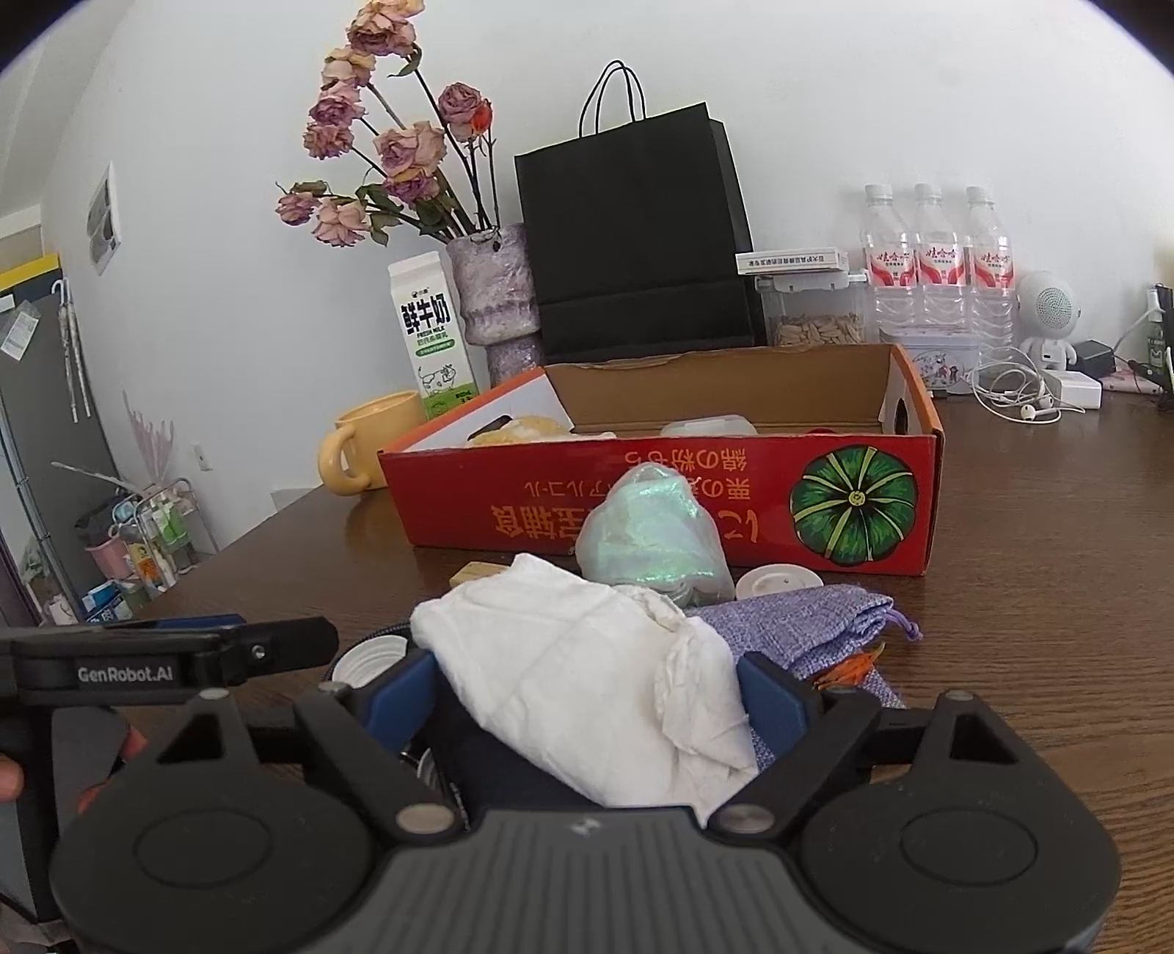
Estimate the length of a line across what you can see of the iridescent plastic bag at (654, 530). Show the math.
True size ≈ 5.4 cm
Endpoints: (591, 512), (723, 551)
Size in pixels = √((723 − 591)² + (551 − 512)²) = 138 px
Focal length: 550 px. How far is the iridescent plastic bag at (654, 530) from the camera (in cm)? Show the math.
Distance from the camera = focal length × true size ÷ size in pixels = 550 × 5.4 ÷ 138 = 21.5 cm
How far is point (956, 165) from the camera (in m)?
0.41
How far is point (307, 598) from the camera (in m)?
0.34
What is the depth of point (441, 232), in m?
0.62
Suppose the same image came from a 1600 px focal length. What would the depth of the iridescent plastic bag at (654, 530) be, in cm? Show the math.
Distance from the camera = focal length × true size ÷ size in pixels = 1600 × 5.4 ÷ 138 = 62.6 cm
